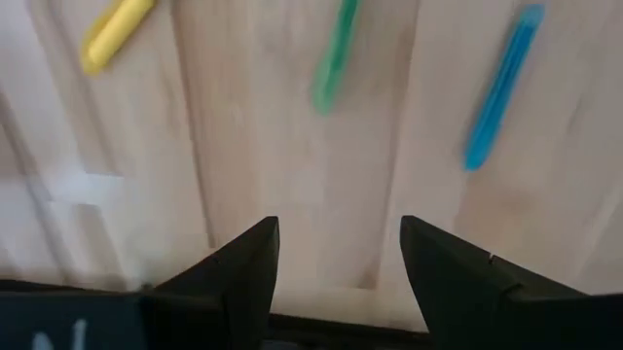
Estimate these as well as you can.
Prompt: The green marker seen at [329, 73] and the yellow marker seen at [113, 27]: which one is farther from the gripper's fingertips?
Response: yellow marker

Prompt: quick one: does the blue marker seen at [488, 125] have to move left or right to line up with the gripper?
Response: left

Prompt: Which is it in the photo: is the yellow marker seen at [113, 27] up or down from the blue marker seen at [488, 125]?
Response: up

